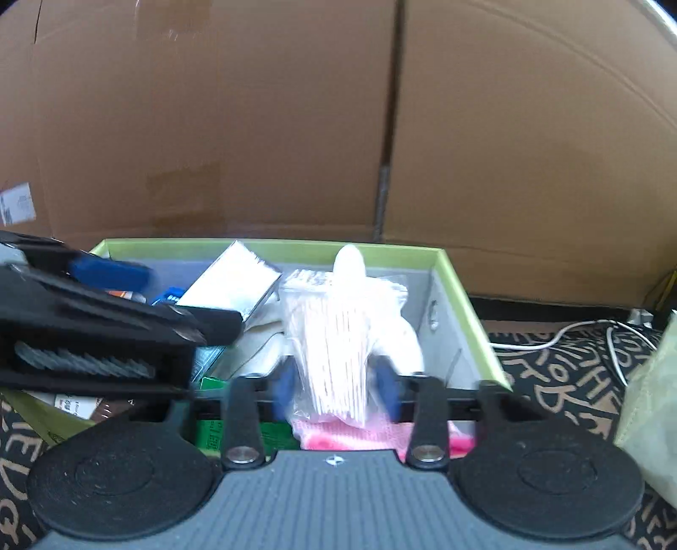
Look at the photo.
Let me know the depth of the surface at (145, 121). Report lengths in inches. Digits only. 7
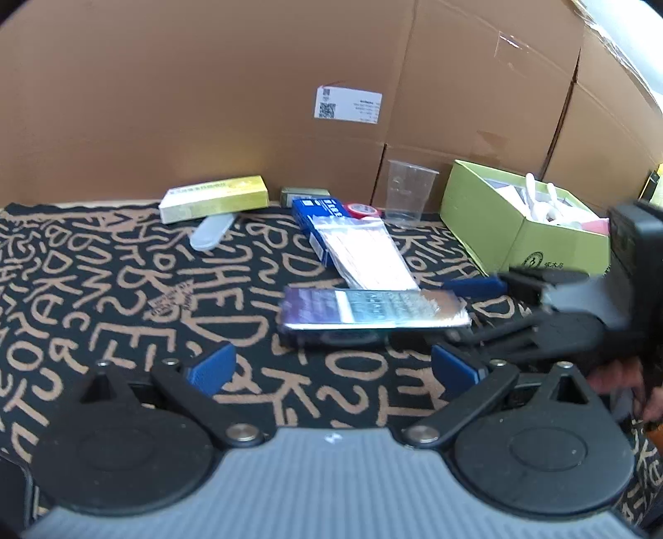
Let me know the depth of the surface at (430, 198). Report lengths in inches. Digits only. 17
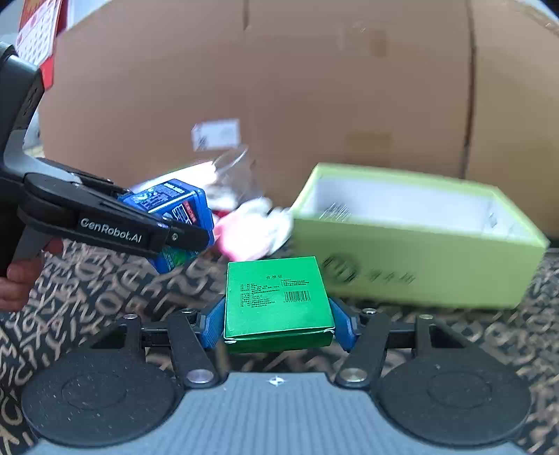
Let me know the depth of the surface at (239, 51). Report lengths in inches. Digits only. 12
